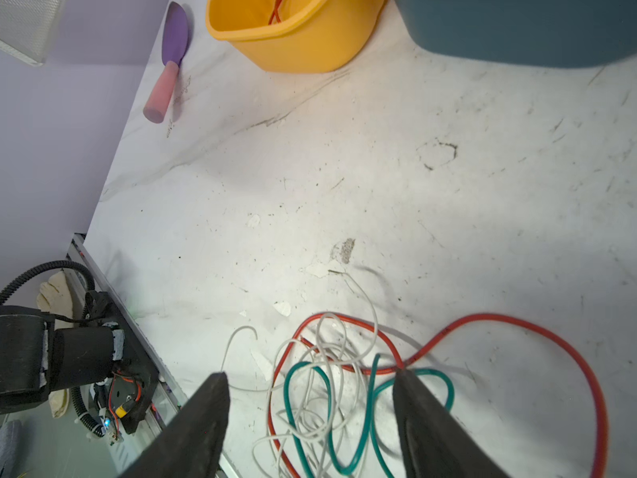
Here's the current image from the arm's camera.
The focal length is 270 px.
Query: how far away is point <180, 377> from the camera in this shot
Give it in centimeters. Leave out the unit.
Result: 27.2
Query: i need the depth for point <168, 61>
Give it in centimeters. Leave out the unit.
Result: 38.6
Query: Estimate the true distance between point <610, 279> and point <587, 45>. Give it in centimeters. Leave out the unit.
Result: 10.0
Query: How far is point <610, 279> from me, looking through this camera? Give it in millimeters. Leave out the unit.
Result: 128
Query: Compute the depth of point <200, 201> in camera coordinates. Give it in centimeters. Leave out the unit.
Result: 30.7
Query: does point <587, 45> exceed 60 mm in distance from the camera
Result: yes
